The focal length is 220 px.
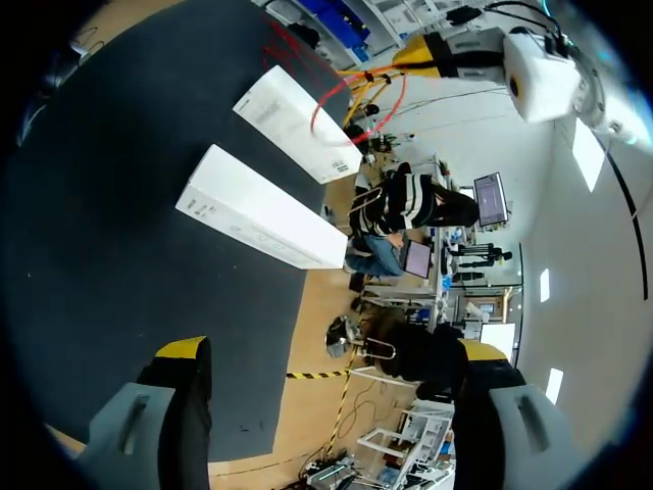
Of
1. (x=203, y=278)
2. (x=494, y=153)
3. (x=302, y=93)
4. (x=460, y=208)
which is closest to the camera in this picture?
(x=203, y=278)

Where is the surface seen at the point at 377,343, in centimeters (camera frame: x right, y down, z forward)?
(30.9, 64.2, 135.4)

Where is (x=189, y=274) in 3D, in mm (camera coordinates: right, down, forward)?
(-216, 37, 272)

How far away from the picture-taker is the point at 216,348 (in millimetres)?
290

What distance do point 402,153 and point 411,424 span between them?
4.919m

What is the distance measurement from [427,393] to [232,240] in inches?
60.83

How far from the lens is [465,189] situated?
2.103 metres

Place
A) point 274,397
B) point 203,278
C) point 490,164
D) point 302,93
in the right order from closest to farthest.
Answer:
point 203,278, point 302,93, point 274,397, point 490,164

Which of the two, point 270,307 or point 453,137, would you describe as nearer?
point 270,307

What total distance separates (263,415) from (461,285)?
225.68 inches

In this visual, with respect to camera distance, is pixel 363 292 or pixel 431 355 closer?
pixel 431 355

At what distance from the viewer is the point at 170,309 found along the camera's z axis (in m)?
0.243

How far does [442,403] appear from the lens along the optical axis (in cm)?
315.8

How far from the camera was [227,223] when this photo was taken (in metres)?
0.275

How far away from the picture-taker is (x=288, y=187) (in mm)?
432

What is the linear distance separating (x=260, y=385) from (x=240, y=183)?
0.360 m

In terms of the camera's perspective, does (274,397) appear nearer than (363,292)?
Yes

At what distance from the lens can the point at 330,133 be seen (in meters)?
0.372

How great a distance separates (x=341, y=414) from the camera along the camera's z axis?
66.98 inches

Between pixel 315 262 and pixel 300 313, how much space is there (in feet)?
3.792

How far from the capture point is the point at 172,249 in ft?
0.833

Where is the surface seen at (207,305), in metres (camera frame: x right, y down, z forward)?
(-0.196, 0.088, 0.290)

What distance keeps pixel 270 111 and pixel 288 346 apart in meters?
0.457
